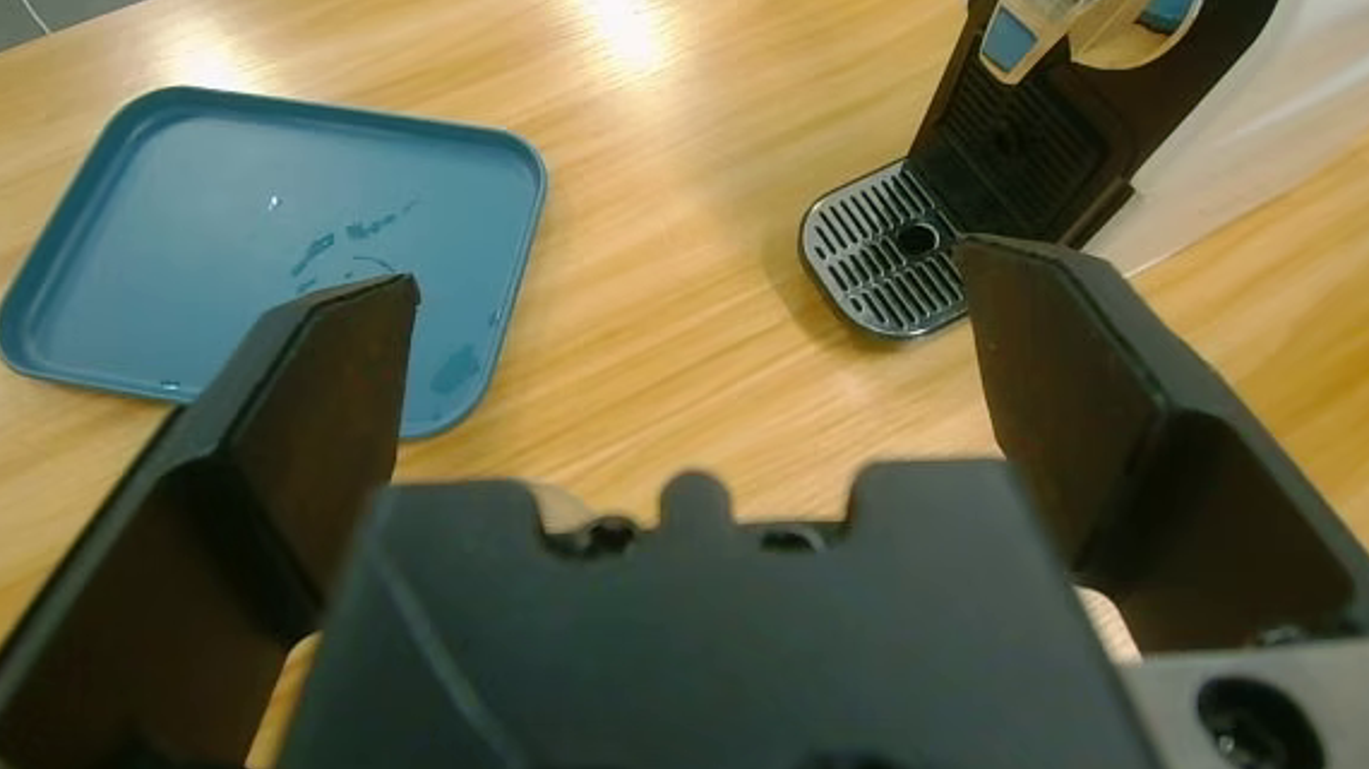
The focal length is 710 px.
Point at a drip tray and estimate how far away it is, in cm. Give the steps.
Position in the image: (877, 241)
Opposite edges: (849, 183), (924, 334)
Apparent size = sqrt((924 - 849)^2 + (334 - 183)^2) = 169 px
Physical size ≈ 8.2 cm
Depth = focal length * physical size / apparent size = 710 * 8.2 / 169 = 34.4 cm
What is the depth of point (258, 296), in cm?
34.6
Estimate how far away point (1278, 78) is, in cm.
20.2
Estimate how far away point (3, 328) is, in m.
0.328
